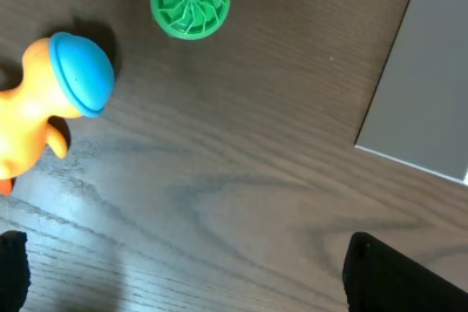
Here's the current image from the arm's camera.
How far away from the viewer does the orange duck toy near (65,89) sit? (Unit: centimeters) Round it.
Around 21 cm
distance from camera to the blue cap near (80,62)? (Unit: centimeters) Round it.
Around 22 cm
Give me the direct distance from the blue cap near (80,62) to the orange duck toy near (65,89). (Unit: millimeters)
Around 18 mm
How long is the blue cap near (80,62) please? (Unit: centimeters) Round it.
Around 5 cm
